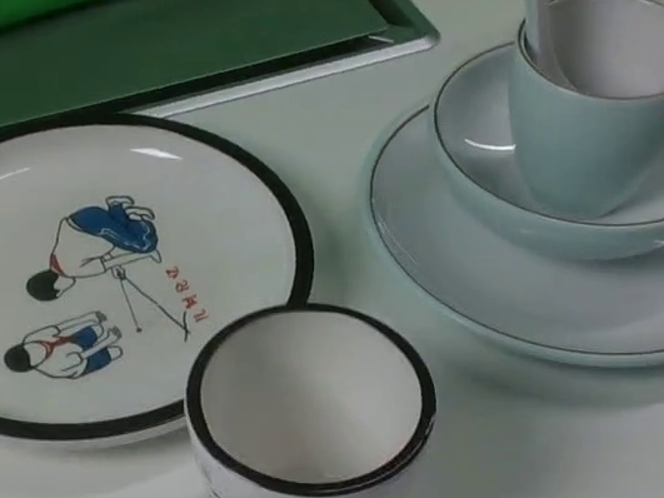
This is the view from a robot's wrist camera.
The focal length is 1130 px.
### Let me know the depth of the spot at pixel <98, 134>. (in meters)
The depth is 0.519 m.

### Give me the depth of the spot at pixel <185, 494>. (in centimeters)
It's about 40.6 cm away.

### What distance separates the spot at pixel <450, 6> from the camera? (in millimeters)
Roughly 643 mm from the viewpoint.

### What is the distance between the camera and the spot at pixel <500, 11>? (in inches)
Roughly 25.2 in.

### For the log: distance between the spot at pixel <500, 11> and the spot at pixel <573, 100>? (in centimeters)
About 20.2 cm, straight-line.

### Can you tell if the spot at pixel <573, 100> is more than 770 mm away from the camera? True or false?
False

